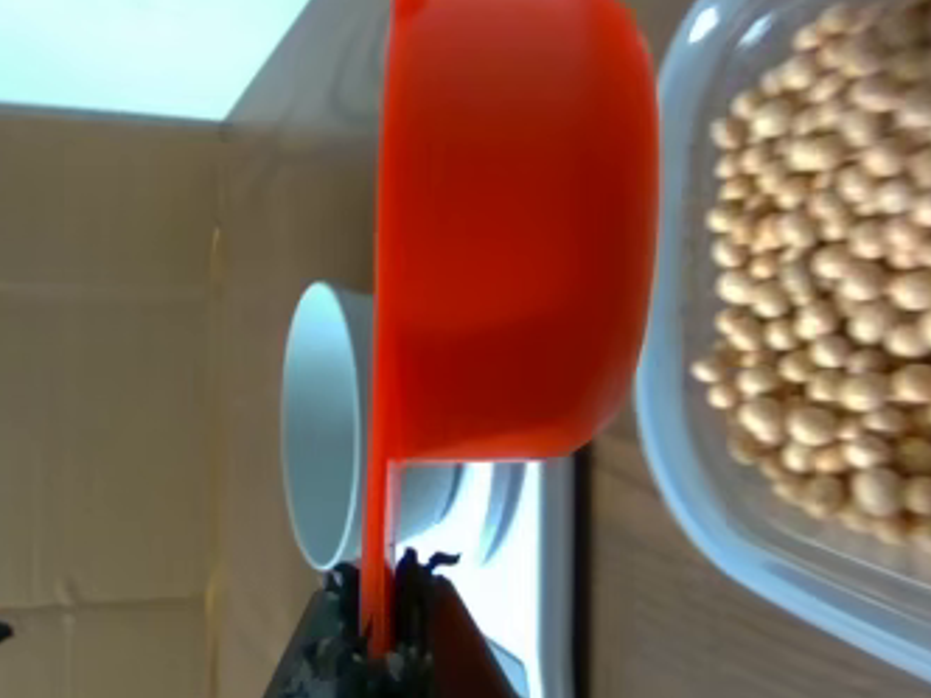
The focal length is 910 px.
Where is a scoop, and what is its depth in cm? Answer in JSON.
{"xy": [520, 133], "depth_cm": 9.4}
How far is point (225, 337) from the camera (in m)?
1.10
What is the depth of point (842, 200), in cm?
16.1
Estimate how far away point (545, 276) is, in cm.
9.4
